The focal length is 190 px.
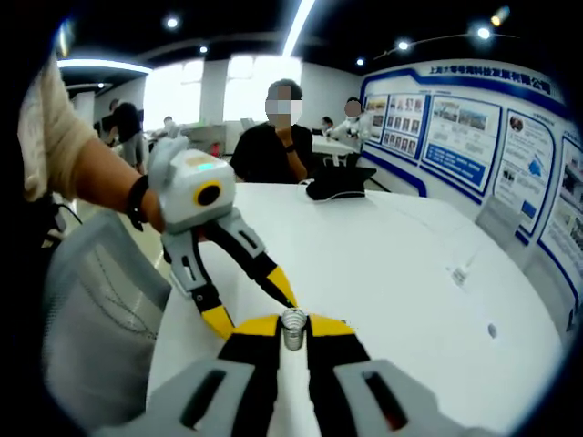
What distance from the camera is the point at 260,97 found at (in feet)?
12.02

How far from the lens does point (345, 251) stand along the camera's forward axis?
0.39m

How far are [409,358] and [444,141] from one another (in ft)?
8.81

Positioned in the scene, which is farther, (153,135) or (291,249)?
(153,135)

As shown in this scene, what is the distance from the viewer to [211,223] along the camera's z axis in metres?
0.19

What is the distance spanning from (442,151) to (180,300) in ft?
9.32

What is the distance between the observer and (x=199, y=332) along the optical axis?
0.20 meters

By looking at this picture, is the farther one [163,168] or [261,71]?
[261,71]

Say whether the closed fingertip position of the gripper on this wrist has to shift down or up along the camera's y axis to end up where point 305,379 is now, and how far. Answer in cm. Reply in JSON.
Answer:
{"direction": "down", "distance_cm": 11.7}

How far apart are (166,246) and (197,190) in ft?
0.21

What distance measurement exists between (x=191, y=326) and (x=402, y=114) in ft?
11.94

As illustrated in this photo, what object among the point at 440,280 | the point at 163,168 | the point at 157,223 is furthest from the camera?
the point at 440,280

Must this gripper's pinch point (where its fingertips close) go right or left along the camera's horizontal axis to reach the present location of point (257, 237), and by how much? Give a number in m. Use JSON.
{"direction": "left", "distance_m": 0.044}

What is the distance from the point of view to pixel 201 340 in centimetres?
19.4

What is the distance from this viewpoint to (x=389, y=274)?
33.8cm

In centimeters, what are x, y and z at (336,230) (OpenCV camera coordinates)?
(10.2, 1.4, 45.5)

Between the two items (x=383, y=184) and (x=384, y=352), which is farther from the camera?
(x=383, y=184)

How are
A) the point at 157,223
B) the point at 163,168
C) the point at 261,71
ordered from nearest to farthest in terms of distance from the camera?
1. the point at 163,168
2. the point at 157,223
3. the point at 261,71

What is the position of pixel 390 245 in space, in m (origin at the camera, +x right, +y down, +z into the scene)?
(0.234, 0.049, 0.424)

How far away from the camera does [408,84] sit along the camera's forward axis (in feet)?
6.96

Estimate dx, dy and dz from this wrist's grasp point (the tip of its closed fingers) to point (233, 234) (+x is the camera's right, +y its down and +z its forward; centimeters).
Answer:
(-6.7, -5.2, 6.7)

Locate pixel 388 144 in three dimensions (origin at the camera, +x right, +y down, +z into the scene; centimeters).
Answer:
(174.4, -149.7, 301.6)

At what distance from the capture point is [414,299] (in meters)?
0.28

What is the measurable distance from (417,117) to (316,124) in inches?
100.10

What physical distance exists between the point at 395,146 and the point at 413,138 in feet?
1.55

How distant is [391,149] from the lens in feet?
9.67

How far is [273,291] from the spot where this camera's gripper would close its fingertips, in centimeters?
6.6
